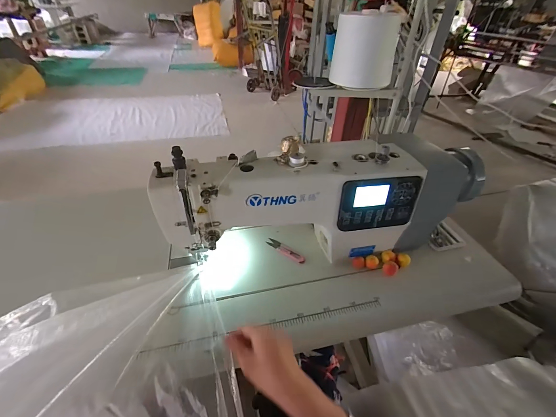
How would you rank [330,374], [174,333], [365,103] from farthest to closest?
[365,103]
[330,374]
[174,333]

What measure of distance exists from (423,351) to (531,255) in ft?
2.91

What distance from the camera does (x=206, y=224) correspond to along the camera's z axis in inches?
17.58

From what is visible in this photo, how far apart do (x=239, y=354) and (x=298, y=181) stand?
0.27 metres

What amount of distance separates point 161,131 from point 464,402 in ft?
8.91

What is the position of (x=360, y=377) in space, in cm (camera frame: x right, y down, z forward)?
(30.1, 62.1, 98.6)

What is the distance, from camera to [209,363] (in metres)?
0.42

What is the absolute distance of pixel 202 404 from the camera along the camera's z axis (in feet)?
1.28

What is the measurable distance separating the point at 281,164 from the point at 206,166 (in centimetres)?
12.5

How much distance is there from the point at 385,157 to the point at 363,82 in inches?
13.03

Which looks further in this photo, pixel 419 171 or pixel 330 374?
pixel 330 374

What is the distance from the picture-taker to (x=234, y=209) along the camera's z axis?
1.435 feet

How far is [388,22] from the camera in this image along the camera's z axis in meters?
0.59

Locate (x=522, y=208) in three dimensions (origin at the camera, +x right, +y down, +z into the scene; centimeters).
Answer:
(122.9, 0.1, 132.8)

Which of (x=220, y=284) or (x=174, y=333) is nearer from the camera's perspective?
(x=174, y=333)

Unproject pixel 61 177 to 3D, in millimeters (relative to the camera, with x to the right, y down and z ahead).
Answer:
(-1629, -234, 2042)

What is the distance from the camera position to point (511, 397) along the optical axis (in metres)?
0.64

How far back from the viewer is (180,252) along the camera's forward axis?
0.59 m

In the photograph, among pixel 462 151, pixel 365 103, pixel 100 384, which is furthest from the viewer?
pixel 365 103

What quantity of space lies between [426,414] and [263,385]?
0.50 m

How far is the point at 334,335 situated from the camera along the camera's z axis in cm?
48.3

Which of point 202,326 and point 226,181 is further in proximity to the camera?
point 202,326

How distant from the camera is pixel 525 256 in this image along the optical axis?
130.4 cm
